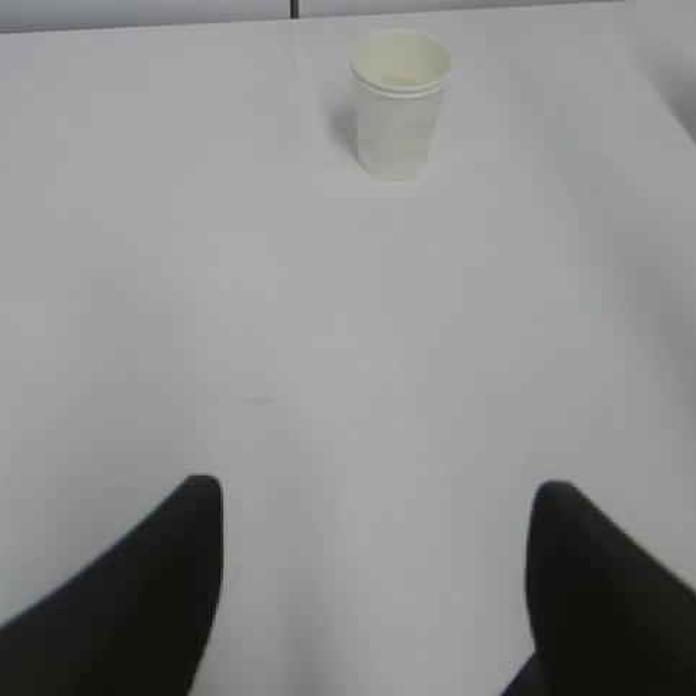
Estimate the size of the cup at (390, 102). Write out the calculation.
Physical size ~ 10.1 cm
Endpoints: (373, 174), (408, 31)
Size in pixels = sqrt((408 - 373)**2 + (174 - 31)**2) = 147 px
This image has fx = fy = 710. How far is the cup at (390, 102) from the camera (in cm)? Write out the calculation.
Distance = focal length * physical size / size in pixels = 710 * 10.1 / 147 = 48.8 cm
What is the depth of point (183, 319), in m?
0.437
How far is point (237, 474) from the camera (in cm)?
37.4
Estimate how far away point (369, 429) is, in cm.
39.5
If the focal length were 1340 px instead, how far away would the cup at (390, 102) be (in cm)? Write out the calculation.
Distance = focal length * physical size / size in pixels = 1340 * 10.1 / 147 = 92.1 cm
